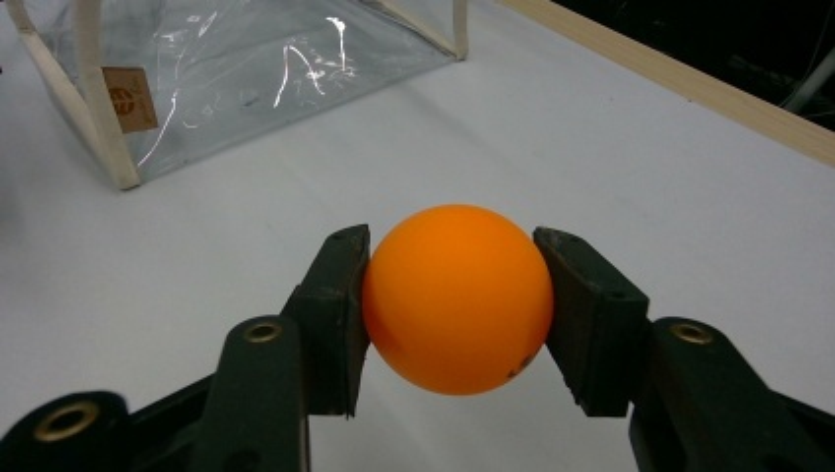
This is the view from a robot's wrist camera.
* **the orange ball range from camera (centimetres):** 7
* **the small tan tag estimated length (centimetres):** 3
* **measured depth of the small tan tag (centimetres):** 21
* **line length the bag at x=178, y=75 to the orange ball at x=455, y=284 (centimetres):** 31
